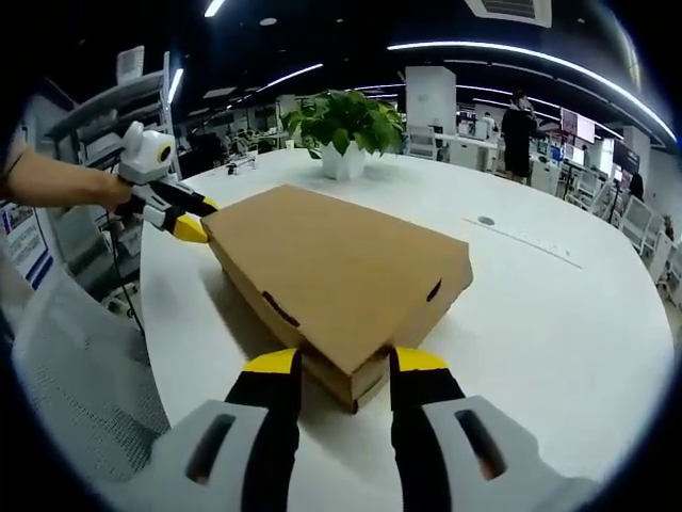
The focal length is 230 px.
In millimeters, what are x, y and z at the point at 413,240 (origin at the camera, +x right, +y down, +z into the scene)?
(59, -9, 177)

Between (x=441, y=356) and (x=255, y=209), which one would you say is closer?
(x=441, y=356)

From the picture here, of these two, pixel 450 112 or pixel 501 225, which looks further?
pixel 450 112

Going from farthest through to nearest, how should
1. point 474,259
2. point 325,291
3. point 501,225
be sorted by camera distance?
1. point 501,225
2. point 474,259
3. point 325,291

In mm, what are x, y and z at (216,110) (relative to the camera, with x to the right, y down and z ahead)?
(-3595, -4086, 4795)

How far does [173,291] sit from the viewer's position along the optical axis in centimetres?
27.8

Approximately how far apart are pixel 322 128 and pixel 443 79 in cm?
551.6

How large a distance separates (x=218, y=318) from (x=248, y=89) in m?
7.05

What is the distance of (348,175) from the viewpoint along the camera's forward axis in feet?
2.24

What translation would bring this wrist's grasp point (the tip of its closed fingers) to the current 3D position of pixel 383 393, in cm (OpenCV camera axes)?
(2.4, 6.3, 3.2)

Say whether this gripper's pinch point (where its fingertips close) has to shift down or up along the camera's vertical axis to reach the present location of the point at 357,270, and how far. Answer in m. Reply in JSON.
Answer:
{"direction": "up", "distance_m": 0.043}

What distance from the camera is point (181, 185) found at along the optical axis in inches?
10.70

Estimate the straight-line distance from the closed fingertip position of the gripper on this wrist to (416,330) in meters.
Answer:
0.04

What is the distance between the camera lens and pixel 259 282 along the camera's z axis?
0.482ft

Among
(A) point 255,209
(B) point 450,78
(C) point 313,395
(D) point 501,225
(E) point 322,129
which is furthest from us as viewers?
(B) point 450,78

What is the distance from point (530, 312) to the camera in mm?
202

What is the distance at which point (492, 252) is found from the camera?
315 mm

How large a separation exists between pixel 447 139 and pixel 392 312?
327.3 centimetres

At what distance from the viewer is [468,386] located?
15.0 cm

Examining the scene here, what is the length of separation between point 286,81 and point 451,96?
4.48m

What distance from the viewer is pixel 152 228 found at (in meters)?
0.52

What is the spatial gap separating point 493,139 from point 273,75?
5679 millimetres

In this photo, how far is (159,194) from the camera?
0.774 feet

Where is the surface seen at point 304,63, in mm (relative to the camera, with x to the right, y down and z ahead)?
(-885, -4483, 3894)

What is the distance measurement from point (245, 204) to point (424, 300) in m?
0.25

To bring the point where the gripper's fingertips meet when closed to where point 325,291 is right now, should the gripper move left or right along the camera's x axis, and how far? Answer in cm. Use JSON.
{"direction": "left", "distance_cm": 2.1}

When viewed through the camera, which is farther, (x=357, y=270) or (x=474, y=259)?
(x=474, y=259)
